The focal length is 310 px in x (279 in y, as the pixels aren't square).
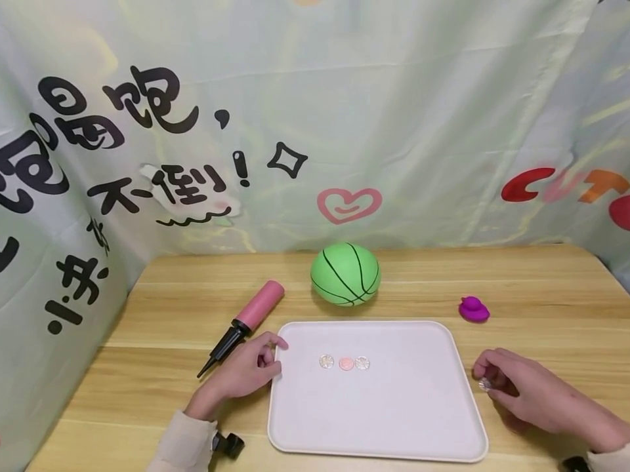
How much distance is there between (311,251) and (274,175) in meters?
0.27

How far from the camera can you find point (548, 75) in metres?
0.42

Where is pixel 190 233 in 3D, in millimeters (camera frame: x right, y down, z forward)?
(-293, -6, 700)

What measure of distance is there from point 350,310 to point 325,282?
0.10 m

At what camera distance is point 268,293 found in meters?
0.61

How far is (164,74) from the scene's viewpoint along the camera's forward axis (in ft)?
1.33

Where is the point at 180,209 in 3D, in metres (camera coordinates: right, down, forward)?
(-0.287, -0.062, 0.632)

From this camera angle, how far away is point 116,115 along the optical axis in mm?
470

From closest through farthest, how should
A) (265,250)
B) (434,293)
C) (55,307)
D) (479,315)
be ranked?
1. (55,307)
2. (479,315)
3. (434,293)
4. (265,250)

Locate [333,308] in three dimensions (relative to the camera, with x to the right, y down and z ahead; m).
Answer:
(0.036, 0.160, 0.614)

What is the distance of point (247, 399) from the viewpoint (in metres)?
0.50

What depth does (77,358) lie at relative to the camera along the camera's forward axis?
516 millimetres

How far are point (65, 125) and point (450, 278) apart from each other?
0.76 m

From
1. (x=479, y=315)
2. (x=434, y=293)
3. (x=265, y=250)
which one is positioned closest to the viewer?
(x=479, y=315)

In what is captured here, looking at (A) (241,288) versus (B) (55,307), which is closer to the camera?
(B) (55,307)

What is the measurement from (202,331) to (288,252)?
0.28m

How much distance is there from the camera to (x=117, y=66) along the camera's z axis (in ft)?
1.37

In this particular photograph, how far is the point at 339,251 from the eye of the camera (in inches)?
22.16

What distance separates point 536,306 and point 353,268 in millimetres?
347

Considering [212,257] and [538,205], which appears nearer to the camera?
[538,205]

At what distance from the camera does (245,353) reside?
0.47 meters

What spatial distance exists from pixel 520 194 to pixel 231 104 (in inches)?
20.88

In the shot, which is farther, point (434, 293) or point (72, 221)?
point (434, 293)
